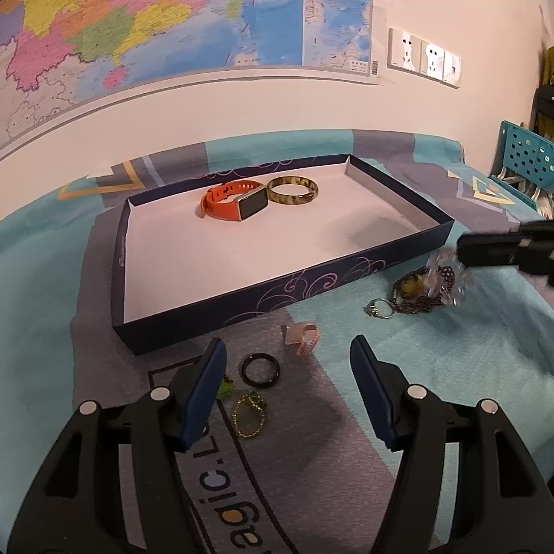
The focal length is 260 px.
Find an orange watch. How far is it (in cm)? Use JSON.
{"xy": [233, 203], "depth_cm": 24.0}
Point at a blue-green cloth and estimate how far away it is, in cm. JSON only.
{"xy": [477, 362], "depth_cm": 14.4}
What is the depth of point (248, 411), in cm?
12.8
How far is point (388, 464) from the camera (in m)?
0.104
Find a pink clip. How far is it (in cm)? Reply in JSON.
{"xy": [302, 336], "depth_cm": 16.2}
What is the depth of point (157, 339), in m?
0.146
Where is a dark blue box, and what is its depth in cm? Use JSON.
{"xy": [243, 306], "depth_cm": 16.1}
